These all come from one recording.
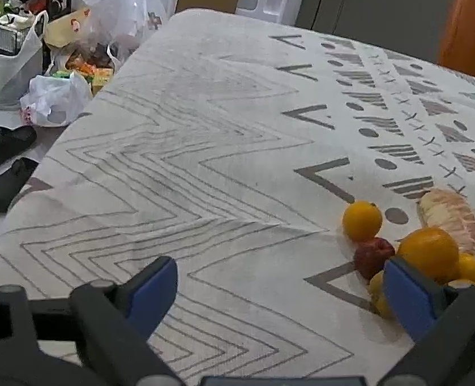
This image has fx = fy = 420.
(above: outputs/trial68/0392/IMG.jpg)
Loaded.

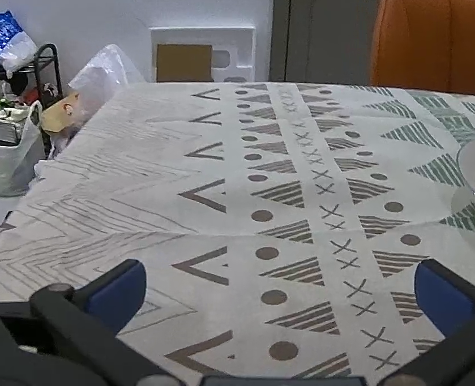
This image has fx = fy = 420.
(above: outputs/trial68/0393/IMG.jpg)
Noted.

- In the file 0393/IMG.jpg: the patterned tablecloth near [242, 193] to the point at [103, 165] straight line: 157 mm.
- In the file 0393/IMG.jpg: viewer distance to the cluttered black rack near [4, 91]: 1677 mm.
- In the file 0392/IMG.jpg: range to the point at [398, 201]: 286 mm.
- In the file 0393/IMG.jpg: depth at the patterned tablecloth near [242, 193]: 386 mm.
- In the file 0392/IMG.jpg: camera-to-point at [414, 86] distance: 442 mm.
